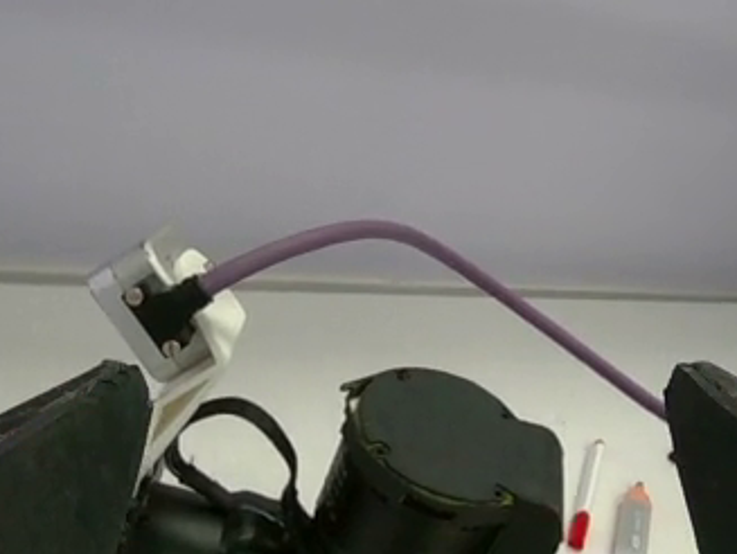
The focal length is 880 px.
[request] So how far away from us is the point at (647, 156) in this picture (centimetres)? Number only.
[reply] 89.1
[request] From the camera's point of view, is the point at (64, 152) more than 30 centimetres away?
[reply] Yes
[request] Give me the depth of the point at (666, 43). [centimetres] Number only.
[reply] 82.0
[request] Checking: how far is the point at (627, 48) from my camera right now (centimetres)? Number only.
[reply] 81.2
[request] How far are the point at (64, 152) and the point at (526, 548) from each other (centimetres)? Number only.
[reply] 58.3
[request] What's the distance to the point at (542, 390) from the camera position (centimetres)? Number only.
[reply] 77.6
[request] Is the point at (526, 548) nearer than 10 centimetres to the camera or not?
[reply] No
